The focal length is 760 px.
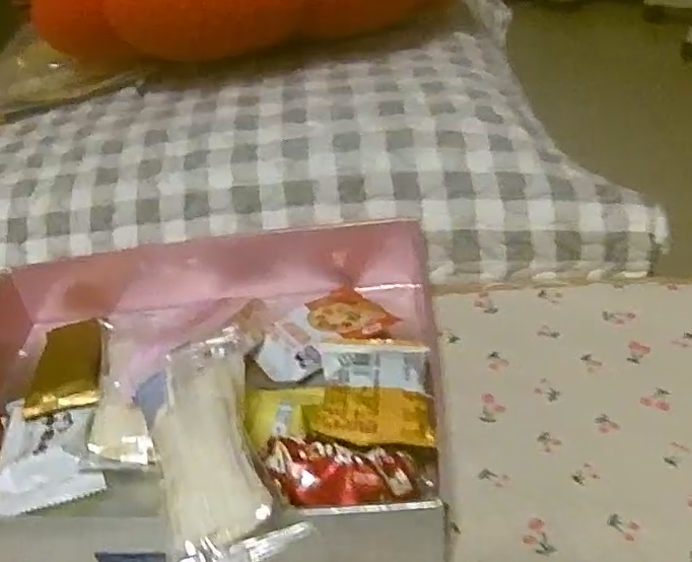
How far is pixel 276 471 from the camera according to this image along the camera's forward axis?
27.4 centimetres

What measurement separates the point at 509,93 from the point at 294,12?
161mm

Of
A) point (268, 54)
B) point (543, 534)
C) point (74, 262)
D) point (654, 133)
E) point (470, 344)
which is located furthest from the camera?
point (654, 133)

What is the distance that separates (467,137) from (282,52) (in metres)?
0.206

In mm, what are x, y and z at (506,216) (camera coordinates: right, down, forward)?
(91, -38, 424)

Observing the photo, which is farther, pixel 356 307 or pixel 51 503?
pixel 356 307

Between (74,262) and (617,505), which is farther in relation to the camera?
(74,262)

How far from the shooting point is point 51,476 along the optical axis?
32.3cm

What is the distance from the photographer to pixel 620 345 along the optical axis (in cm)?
37.5

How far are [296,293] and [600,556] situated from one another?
0.759ft

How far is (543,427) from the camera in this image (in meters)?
0.338

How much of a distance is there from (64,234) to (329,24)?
0.238 m

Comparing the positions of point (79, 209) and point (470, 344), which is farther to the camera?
point (79, 209)

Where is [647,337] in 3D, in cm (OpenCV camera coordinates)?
(16.0, 2.5, 37.7)

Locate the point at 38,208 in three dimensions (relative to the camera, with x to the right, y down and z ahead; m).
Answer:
(-0.195, -0.051, 0.457)

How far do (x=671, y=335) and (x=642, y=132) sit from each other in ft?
3.430

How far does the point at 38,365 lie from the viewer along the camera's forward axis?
38.9cm

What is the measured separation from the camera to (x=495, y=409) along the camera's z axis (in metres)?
0.351

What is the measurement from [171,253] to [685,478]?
0.298 m

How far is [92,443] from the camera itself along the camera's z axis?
0.327 m

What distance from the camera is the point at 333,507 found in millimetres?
260

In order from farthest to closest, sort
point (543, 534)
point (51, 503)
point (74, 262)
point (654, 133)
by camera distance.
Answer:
point (654, 133) > point (74, 262) > point (51, 503) > point (543, 534)

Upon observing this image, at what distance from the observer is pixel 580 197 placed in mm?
426
